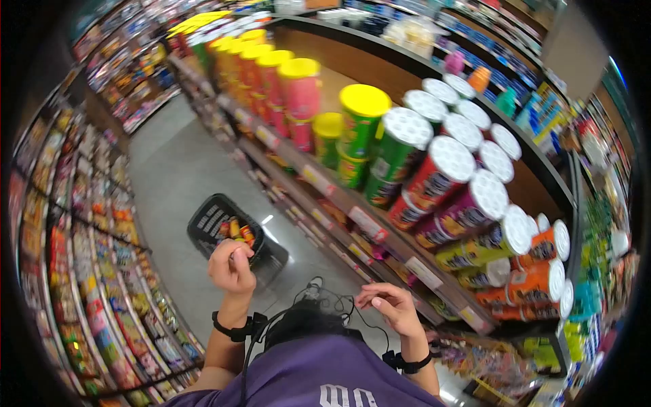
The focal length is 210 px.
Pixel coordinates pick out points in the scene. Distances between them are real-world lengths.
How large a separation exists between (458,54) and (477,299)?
828mm

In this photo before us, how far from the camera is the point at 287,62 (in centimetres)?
32.1

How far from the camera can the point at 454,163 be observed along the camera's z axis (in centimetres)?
23.3

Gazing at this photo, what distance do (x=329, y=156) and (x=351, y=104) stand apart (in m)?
0.172

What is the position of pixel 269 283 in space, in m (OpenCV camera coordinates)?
(-0.438, 0.617, 1.451)

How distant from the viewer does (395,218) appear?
404 mm

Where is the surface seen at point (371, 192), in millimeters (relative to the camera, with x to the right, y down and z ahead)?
(92, -19, 428)

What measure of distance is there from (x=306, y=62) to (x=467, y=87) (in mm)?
340

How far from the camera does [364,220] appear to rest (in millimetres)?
456

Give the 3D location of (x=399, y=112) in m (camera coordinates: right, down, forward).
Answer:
(0.105, -0.129, 0.270)

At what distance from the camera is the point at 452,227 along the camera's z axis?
283 millimetres

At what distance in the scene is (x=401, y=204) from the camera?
37.3cm

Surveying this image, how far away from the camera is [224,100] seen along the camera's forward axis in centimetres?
63.7

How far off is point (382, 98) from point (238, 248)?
0.983 feet

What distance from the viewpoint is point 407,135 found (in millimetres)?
252

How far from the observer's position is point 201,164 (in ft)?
7.135
